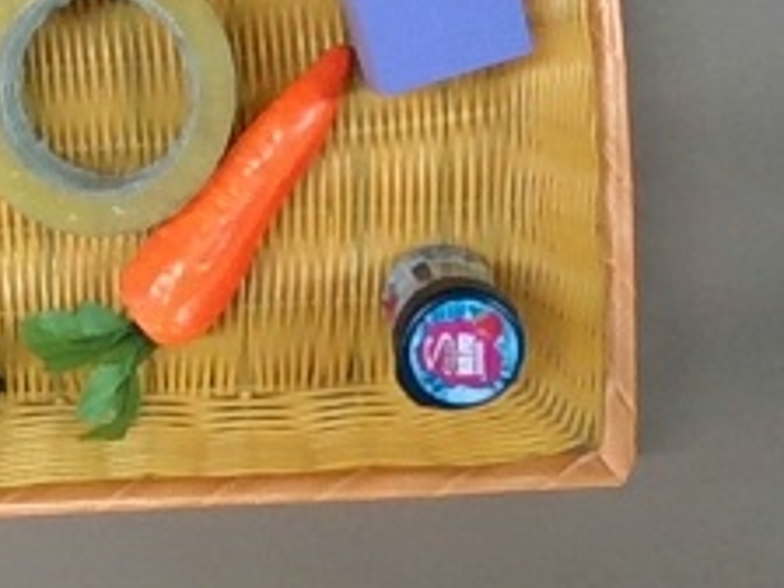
Q1. Reading the image from left to right, which do you come to first, the tape seen at column 89, row 204 or the small bottle seen at column 456, row 330?
A1. The tape

Q2. If the carrot seen at column 183, row 278 were turned to face toward the small bottle seen at column 456, row 330, which way would it face in the image, right or left?
A2. Right

